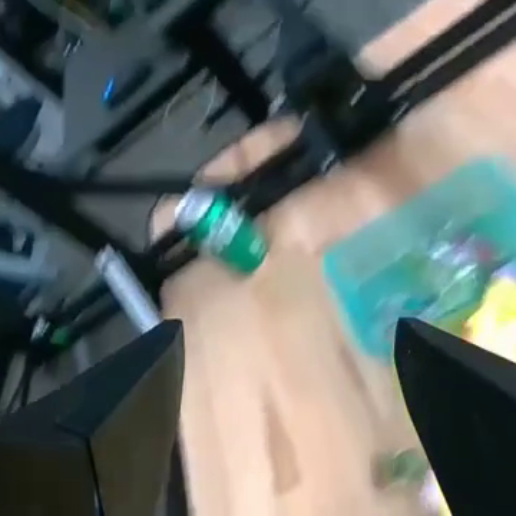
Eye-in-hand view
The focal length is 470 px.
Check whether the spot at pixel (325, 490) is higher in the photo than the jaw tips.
nope
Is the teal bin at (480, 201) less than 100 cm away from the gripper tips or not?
yep
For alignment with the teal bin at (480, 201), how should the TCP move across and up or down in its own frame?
right by 20.7 cm, then down by 4.9 cm
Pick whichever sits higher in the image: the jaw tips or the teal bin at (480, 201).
the teal bin at (480, 201)
